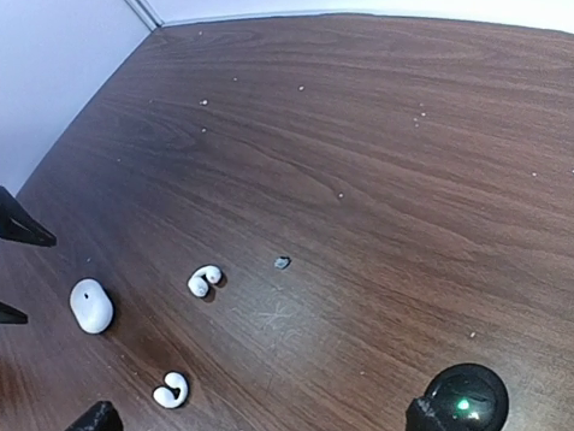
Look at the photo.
Can you see whether pixel (395, 403) or pixel (47, 361) is farther from the camera? Answer: pixel (47, 361)
Depth estimate for pixel (159, 300), please. Round it. Answer: 35 cm
20 cm — is pixel (199, 186) closer than that to the camera? Write 1 for yes and 0 for no. Answer: 0
Give me the depth of pixel (508, 183). Round it. Answer: 26 cm
How far does pixel (9, 362) lie from the point of view of this shot? Round it. Answer: 40 cm
Pixel (212, 33) — depth? Round it. Answer: 60 cm
